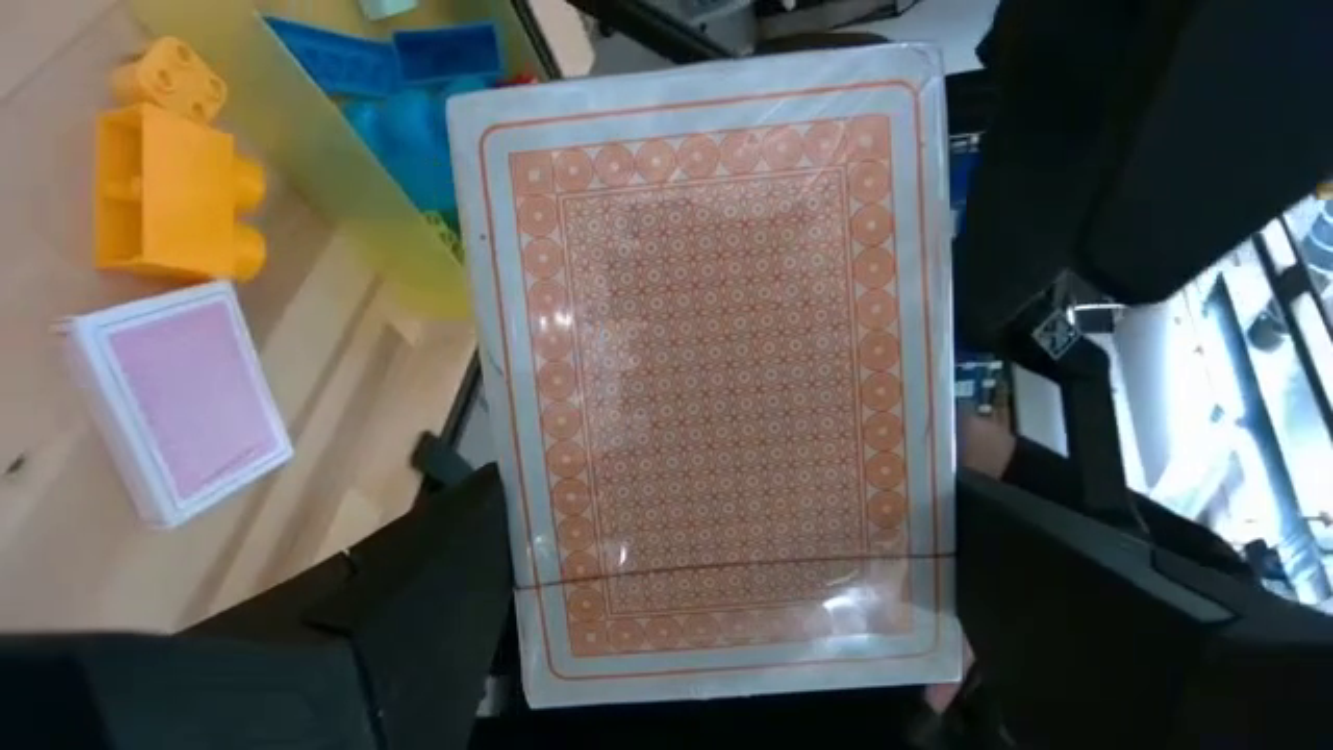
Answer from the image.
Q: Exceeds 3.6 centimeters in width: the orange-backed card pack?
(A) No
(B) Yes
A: B
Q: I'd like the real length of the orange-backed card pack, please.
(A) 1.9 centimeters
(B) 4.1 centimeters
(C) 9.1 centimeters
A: C
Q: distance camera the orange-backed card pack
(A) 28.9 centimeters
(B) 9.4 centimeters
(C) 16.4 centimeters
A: B
